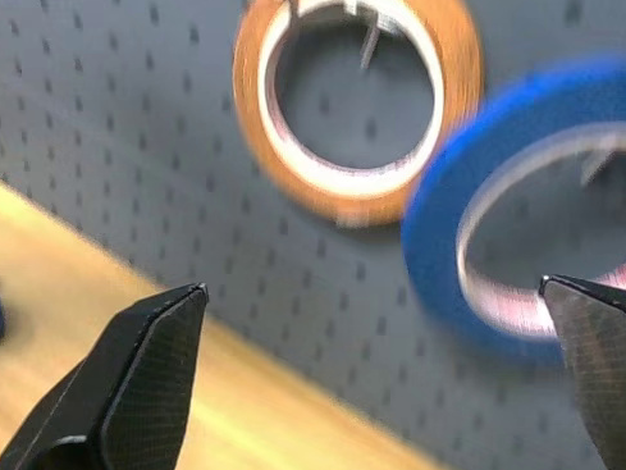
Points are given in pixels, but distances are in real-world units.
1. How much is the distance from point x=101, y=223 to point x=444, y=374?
26 centimeters
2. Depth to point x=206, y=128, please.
28 centimeters
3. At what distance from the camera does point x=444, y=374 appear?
28 centimeters
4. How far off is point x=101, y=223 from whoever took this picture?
37 centimeters
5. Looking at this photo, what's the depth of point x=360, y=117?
22 centimeters
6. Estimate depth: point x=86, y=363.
7 centimeters
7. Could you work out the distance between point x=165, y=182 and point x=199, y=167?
3 centimeters
